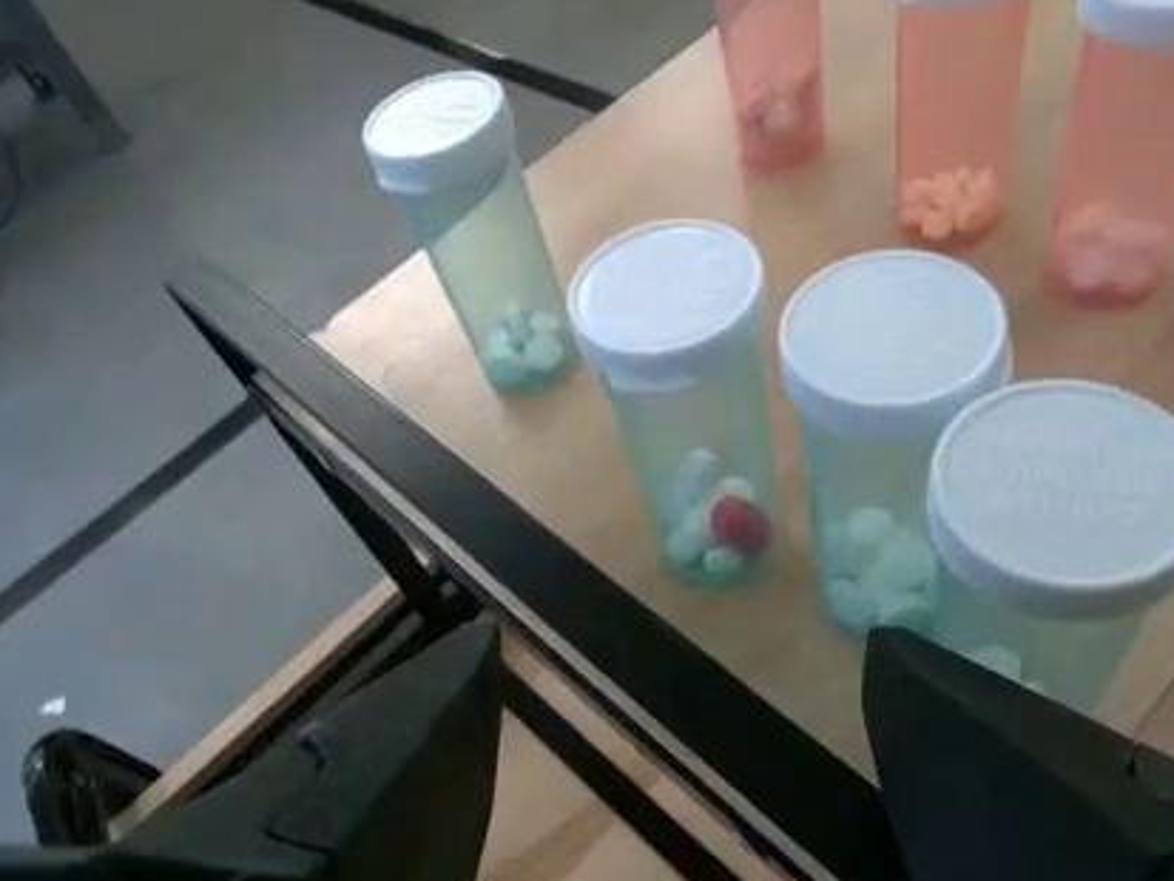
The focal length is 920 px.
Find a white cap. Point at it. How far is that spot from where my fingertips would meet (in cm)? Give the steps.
Where the fingertips would meet: pixel (702, 672), depth ≈ 11.0 cm
White cap: pixel (1075, 484), depth ≈ 10.4 cm
Forward = object depth − fingertip depth = 10.4 − 11.0 = -0.6 cm
Right of the fingertips ≈ 4.2 cm
Down from the fingertips ≈ -2.2 cm
Distance = √(forward² + right² + down²) = √((-0.6)² + 4.2² + (-2.2)²) = 4.8 cm
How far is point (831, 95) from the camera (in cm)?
23.9
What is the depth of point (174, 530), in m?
1.639
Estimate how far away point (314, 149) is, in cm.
226.3
